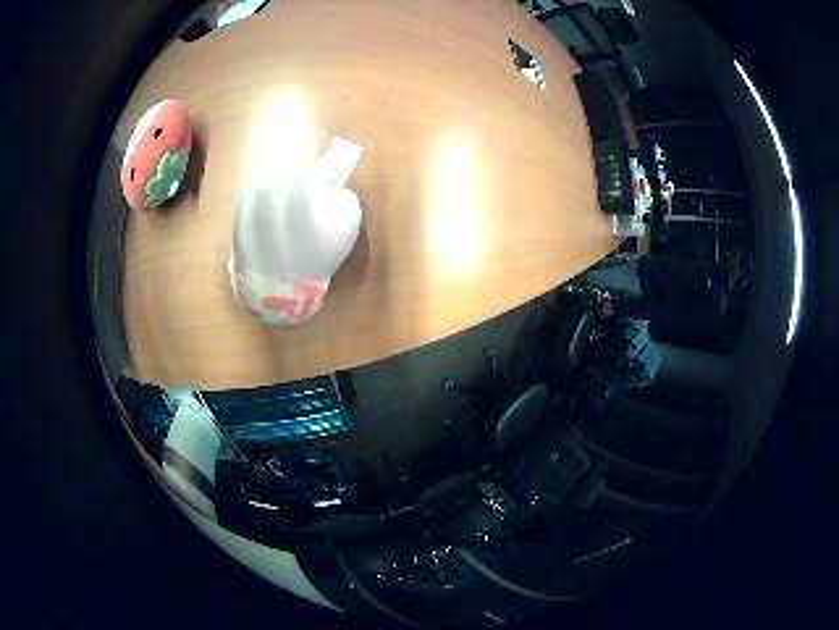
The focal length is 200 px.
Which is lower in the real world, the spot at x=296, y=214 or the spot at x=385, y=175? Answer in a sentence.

It's the spot at x=385, y=175.

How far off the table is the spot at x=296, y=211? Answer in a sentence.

It's 97 millimetres up.

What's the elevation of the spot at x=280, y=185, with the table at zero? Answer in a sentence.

It's 93 millimetres up.

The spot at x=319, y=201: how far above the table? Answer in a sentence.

It's 96 millimetres up.

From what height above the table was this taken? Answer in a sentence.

It's 248 millimetres up.

